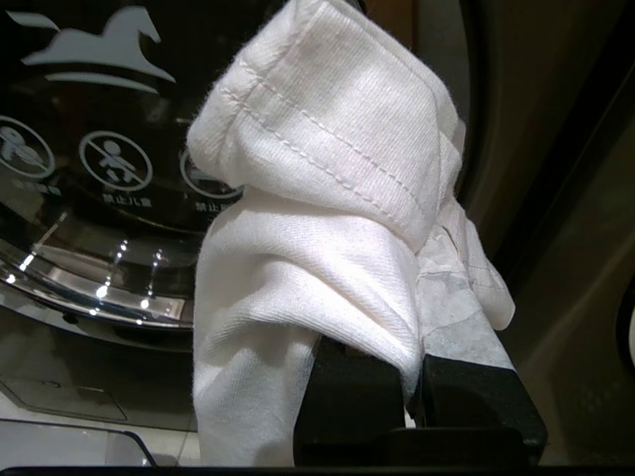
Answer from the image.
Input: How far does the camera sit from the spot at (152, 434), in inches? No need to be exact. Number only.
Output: 29
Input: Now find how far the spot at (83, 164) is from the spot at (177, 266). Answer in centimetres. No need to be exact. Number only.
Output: 13
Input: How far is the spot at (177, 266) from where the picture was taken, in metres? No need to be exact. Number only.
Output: 0.43
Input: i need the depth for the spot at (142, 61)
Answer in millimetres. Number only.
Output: 290
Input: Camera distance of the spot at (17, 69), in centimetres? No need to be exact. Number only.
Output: 30
